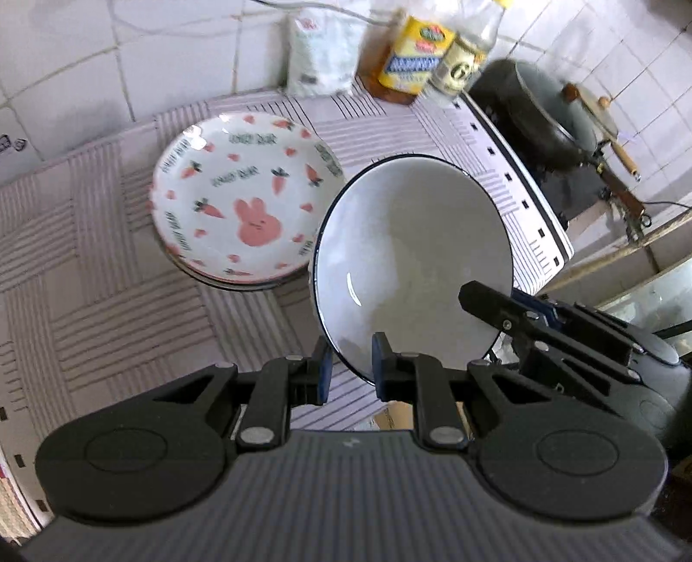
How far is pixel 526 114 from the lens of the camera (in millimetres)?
505

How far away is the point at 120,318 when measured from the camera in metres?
0.288

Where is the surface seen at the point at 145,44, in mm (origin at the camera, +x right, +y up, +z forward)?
(-256, 294, 255)

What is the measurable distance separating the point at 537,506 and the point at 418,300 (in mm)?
164

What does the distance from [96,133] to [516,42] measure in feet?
2.789

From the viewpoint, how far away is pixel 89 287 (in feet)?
0.934

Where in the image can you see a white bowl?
(411, 260)

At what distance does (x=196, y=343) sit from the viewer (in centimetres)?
30.1

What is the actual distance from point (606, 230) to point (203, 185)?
4.495 ft

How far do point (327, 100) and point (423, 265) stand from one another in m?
0.359

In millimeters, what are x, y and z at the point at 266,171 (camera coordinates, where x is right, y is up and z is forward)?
(-95, 123, 342)

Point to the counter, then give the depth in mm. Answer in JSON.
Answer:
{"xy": [108, 303], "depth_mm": 289}

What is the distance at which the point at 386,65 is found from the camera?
0.402 meters

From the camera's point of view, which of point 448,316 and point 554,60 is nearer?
point 448,316

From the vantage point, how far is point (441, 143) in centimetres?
47.5

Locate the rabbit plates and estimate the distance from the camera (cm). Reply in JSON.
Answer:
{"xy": [242, 203], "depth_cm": 33.0}

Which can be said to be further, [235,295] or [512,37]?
[512,37]

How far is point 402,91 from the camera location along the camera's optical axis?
444 millimetres

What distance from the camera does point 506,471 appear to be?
47 mm

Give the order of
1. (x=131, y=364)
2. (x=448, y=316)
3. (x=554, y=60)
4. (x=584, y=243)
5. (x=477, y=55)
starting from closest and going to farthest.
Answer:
(x=448, y=316) → (x=131, y=364) → (x=477, y=55) → (x=554, y=60) → (x=584, y=243)
